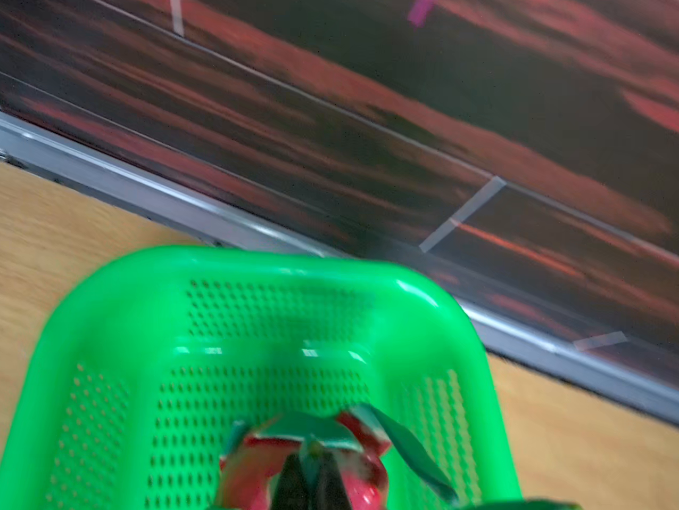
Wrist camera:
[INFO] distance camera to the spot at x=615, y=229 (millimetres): 243
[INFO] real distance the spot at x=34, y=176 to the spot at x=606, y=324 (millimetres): 521
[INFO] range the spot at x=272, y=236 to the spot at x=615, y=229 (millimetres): 253
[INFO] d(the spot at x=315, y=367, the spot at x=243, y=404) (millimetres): 63
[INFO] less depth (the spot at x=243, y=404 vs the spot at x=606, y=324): spot at x=243, y=404
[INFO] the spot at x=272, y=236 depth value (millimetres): 338
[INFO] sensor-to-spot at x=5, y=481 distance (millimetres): 136
